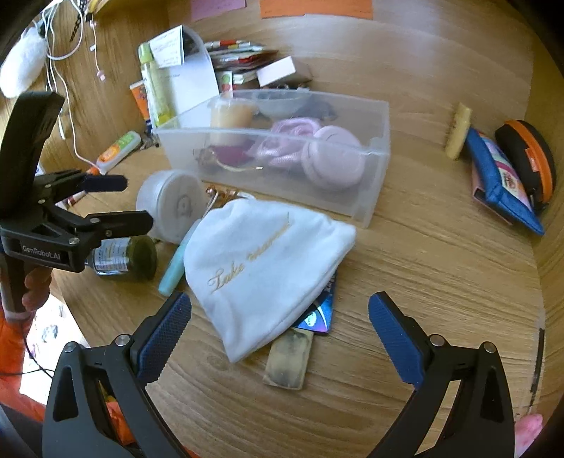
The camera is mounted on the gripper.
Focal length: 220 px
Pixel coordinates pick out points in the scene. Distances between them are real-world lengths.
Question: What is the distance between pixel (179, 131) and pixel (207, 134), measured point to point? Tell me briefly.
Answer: Around 3.8 cm, point to point.

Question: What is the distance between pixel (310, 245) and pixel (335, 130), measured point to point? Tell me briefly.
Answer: Around 11.9 cm, point to point.

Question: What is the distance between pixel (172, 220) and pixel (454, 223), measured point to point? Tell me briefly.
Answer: Around 28.4 cm, point to point.

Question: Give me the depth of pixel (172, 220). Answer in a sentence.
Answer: I'd estimate 16.4 cm.

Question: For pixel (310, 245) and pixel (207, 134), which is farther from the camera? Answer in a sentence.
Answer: I'd go with pixel (207, 134).

